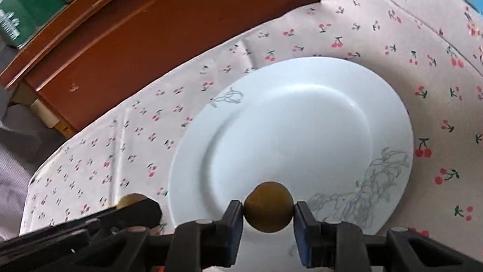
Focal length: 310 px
After turning this image 90 degrees to the left, is the white plate at pixel [322, 127] in the top or bottom half? Top
Turning the picture 90 degrees clockwise into portrait, which half would hold the white plate at pixel [322, 127], the bottom or top? Bottom
